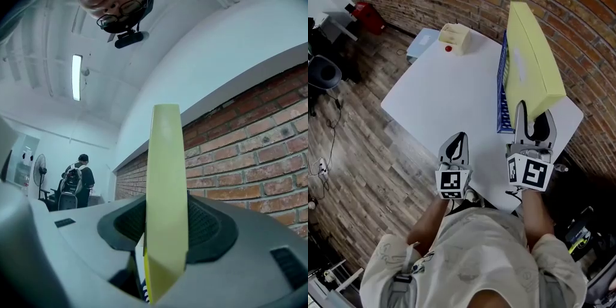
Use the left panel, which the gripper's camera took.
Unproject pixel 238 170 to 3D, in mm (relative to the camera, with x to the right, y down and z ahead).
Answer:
(325, 66, 264)

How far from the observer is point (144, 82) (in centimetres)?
169.3

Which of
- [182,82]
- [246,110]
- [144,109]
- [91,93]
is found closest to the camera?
[246,110]

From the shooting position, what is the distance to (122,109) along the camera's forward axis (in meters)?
2.51

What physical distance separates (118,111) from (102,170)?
1.81 meters

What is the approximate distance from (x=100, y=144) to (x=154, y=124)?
313.8 centimetres

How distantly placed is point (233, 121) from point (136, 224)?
1.596 ft

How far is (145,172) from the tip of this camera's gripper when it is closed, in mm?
879

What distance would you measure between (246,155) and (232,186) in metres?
0.14

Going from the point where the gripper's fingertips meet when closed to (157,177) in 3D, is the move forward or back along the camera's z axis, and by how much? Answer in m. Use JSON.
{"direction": "back", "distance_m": 0.019}

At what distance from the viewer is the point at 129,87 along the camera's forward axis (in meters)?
1.84

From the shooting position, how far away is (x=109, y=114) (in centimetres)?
272.5

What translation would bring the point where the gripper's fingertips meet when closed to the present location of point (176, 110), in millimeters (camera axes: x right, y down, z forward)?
(19, -108, 3)

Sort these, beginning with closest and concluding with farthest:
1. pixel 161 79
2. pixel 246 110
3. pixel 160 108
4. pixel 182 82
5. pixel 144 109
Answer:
1. pixel 160 108
2. pixel 246 110
3. pixel 182 82
4. pixel 161 79
5. pixel 144 109

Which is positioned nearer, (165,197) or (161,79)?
(165,197)

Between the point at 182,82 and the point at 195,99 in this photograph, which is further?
the point at 182,82

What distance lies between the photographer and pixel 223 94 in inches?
11.05

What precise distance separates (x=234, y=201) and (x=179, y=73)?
2.942 ft

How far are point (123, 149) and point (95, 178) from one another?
1.54 meters

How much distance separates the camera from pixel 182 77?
510mm

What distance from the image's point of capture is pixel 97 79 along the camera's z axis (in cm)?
158.8

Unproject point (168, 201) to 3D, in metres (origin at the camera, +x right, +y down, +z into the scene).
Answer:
(0.012, 0.045, 0.079)

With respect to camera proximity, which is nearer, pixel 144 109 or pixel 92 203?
pixel 144 109

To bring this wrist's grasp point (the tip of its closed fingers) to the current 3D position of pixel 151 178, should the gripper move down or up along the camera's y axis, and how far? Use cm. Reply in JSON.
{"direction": "up", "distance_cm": 2.6}

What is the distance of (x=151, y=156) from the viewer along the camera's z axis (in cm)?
9.8

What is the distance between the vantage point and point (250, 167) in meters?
0.22

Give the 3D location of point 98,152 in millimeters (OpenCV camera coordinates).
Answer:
(-1713, -39, 2649)
